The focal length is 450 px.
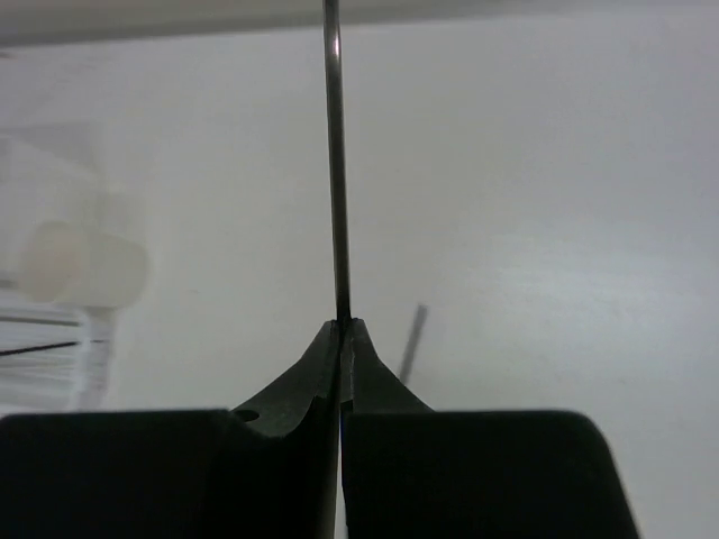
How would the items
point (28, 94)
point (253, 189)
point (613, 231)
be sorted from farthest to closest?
1. point (28, 94)
2. point (253, 189)
3. point (613, 231)

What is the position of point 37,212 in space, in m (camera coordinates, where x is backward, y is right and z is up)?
(-0.401, -0.296, 0.055)

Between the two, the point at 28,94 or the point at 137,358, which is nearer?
the point at 137,358

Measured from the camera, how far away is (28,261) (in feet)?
1.273

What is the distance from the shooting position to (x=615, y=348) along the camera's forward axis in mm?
325

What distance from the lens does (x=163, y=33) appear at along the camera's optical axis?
48.8 cm

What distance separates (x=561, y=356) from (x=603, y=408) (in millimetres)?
46

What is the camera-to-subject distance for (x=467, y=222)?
36.7 centimetres

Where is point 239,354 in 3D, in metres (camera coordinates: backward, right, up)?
(-0.404, -0.111, -0.074)

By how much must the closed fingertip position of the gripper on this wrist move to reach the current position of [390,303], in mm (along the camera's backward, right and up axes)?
(-225, 29, -7)

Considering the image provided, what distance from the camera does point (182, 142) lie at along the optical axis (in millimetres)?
456

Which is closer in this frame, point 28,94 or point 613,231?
point 613,231

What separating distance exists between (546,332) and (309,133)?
27.3 centimetres

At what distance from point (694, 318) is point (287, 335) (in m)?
0.316

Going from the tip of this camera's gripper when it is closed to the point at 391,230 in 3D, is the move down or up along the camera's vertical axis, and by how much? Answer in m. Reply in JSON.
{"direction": "up", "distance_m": 0.055}

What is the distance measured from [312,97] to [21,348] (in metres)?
0.404

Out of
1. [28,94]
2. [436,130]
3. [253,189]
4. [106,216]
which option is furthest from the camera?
[28,94]

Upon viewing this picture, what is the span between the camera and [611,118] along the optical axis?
34.9 cm

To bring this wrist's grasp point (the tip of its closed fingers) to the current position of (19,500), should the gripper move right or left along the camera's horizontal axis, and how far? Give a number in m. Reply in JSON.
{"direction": "left", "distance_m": 0.018}

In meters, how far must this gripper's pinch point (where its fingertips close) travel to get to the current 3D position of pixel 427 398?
0.229

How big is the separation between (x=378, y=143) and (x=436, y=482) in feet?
1.283

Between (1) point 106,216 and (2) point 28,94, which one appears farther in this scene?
(2) point 28,94

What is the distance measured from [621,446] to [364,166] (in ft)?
0.979

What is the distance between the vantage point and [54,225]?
386 millimetres

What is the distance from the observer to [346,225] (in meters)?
0.391

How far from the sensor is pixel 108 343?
0.441m

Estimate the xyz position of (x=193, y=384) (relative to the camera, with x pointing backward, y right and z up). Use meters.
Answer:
(-0.412, -0.156, -0.104)
